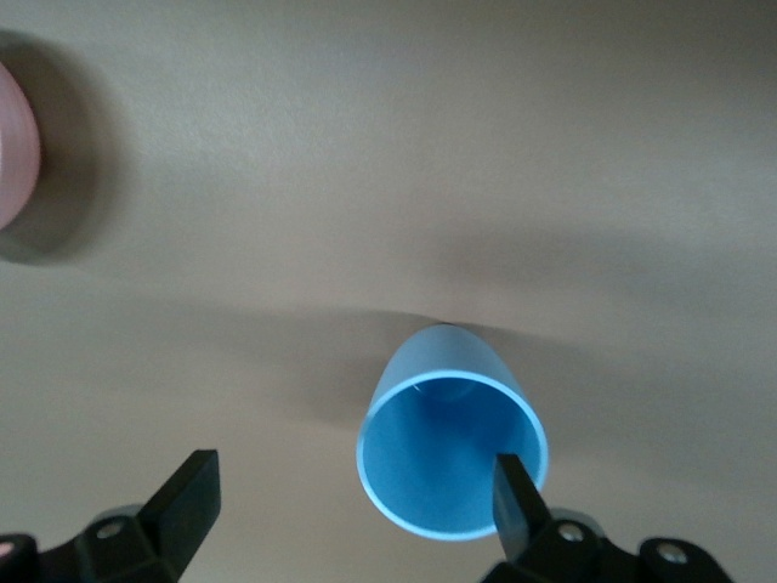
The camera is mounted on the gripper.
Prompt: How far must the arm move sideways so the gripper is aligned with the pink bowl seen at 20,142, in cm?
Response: Left by 18.1 cm

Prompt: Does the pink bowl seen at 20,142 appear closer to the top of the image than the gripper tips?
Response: Yes

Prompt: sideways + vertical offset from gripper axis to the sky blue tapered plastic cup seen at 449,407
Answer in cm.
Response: Right by 4.8 cm / down by 2.7 cm

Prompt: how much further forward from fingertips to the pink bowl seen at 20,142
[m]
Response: 0.095 m

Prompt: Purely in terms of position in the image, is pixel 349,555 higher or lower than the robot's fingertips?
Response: Lower

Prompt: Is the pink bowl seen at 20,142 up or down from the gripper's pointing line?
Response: Up

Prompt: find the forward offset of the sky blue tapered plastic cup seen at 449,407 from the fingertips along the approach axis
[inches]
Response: 5.0 in

